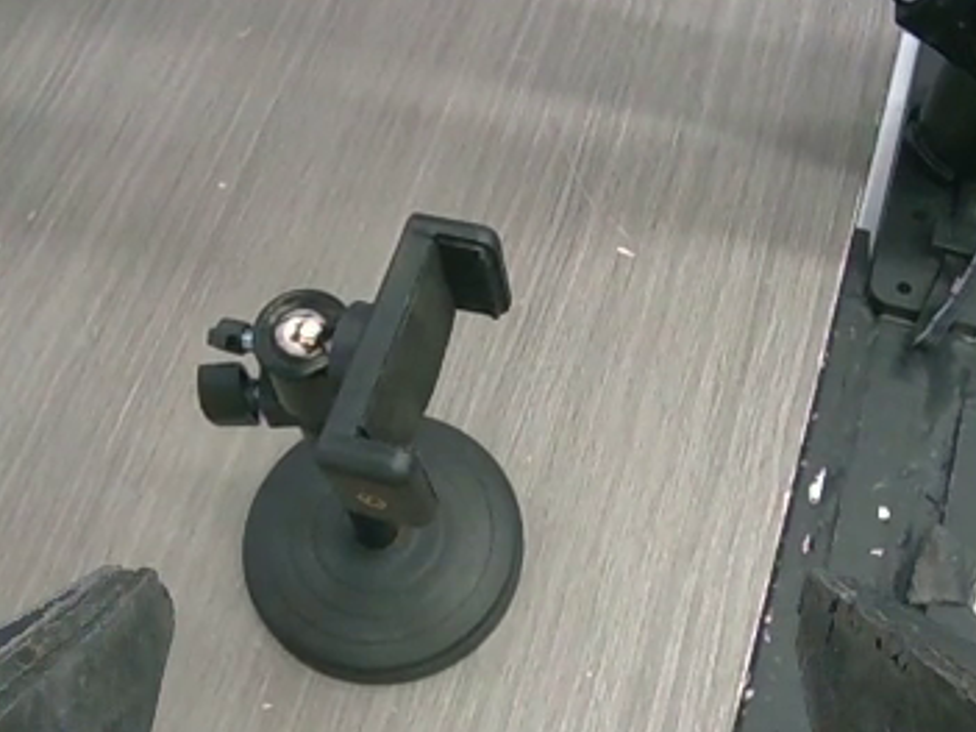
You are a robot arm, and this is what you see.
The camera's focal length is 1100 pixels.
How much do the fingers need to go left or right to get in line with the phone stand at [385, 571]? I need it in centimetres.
Should be 4.1 centimetres left.
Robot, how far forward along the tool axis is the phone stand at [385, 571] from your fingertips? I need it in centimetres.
15.5 centimetres along the approach axis.
